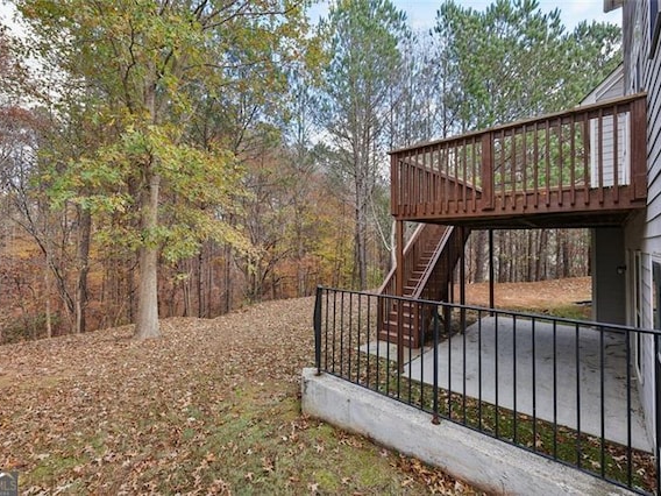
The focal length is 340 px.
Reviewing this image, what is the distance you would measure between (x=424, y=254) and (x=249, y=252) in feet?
14.9

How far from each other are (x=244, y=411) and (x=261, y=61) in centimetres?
730

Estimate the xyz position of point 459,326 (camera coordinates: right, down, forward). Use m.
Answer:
(2.76, 1.70, 7.40)

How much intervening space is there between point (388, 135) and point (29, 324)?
14479 mm

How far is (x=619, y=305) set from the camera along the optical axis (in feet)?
22.9

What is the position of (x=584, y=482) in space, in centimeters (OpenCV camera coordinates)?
(159, 148, 218)

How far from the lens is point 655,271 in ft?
9.53

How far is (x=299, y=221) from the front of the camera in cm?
1564

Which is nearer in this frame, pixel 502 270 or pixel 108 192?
pixel 108 192

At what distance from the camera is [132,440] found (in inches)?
134

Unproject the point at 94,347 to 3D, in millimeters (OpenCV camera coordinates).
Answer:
(-4785, 2018, 6641)

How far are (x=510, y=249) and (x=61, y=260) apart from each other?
18755 millimetres

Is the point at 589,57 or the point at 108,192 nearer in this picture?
the point at 108,192

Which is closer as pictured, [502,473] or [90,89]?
[502,473]

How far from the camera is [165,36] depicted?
539 cm

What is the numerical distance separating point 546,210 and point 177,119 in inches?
351

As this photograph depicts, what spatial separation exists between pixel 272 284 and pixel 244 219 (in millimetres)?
4128

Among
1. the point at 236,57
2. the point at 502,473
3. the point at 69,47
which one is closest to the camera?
the point at 502,473

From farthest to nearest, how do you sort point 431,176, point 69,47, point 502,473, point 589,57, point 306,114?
point 306,114
point 589,57
point 69,47
point 431,176
point 502,473

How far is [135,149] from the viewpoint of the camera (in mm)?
5808

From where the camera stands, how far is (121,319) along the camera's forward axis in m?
13.4

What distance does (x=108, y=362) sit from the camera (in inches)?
224

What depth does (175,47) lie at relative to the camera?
5.70 metres
